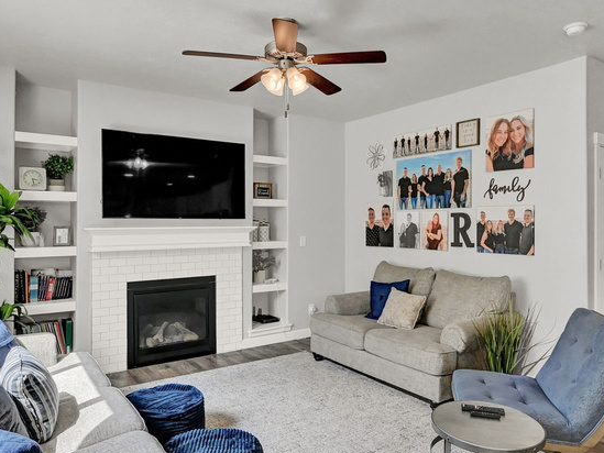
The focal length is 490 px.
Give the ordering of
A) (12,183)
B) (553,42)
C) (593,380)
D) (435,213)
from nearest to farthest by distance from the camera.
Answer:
(593,380)
(553,42)
(12,183)
(435,213)

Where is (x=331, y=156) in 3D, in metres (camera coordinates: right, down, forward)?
(0.37, -0.84, 5.87)

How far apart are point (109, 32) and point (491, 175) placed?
3233 millimetres

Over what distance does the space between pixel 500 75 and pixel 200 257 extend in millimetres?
3224

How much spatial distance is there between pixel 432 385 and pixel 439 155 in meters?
2.32

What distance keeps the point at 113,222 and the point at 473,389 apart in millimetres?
3382

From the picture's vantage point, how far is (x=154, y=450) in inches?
76.1

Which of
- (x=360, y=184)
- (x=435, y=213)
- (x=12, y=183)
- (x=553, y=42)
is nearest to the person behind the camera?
(x=553, y=42)

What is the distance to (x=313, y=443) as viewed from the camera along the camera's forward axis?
2.90m

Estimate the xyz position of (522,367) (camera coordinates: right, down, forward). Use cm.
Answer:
(184, 118, 399)

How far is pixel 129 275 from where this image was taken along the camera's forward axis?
4539mm

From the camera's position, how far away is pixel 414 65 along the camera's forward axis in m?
3.82

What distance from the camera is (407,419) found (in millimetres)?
3273

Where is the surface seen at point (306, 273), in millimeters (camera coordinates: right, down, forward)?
(64, 544, 5640)

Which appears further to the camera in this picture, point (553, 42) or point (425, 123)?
point (425, 123)

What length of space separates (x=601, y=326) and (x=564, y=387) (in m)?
0.39

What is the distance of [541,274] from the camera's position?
3.91 meters

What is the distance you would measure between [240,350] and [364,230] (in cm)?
197

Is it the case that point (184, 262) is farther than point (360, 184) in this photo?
No

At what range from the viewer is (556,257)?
12.5 ft

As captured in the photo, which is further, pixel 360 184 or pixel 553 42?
pixel 360 184

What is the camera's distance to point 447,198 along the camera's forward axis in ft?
15.4

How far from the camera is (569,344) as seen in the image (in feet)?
8.96
